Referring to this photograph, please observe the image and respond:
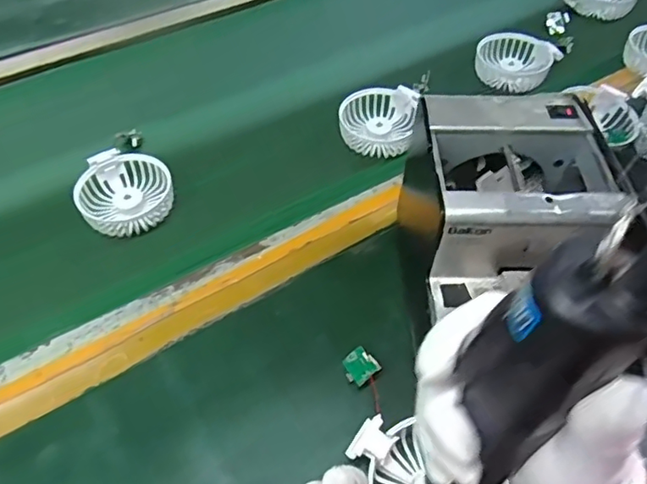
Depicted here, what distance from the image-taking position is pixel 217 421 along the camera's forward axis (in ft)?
1.358

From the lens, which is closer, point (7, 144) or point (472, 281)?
point (472, 281)

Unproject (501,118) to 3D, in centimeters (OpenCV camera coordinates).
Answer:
(12.8, -8.8, 39.9)

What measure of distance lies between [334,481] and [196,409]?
0.133 metres

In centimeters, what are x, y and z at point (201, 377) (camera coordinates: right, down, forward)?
(-9.4, 10.5, 43.1)

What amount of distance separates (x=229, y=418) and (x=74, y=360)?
0.137 m

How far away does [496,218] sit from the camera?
1.154 feet

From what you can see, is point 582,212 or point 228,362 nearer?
point 582,212

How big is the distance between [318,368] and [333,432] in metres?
0.050

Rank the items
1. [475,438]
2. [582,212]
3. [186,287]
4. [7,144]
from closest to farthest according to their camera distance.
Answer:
[475,438], [582,212], [186,287], [7,144]

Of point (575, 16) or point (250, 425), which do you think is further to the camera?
point (575, 16)

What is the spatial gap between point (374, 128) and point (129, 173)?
0.858 feet

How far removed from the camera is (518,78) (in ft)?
2.087

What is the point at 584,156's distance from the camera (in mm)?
405

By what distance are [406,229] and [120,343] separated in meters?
0.269

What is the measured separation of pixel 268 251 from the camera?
1.661 ft

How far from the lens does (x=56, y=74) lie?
763 millimetres

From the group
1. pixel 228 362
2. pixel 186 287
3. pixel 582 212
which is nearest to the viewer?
pixel 582 212

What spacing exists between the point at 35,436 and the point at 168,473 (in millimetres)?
107

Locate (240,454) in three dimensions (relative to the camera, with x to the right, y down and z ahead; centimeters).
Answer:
(-6.0, 15.4, 40.2)

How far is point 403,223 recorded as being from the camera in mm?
528

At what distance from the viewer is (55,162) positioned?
791 mm

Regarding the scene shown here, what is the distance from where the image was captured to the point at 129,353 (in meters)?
0.450
